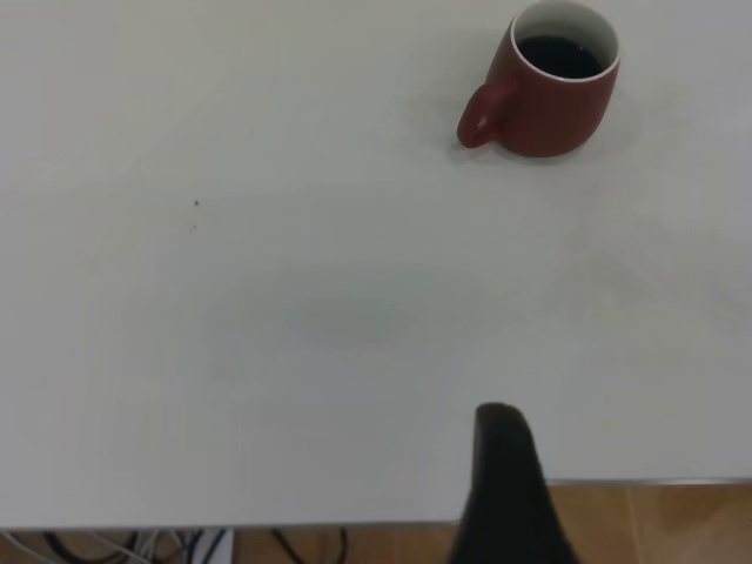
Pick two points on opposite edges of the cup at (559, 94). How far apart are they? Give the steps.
Physical size ≈ 9.2 cm
Opposite edges: (493, 59), (602, 117)
Apparent size = √((602 - 493)² + (117 - 59)²) = 123 px
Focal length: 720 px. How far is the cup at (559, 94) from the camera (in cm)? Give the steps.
Depth = focal length · physical size / apparent size = 720 · 9.2 / 123 = 53.9 cm
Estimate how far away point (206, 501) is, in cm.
44.8
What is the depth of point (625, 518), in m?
1.299
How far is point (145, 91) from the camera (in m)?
0.584
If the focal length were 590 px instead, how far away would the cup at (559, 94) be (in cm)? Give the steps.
Depth = focal length · physical size / apparent size = 590 · 9.2 / 123 = 44.1 cm
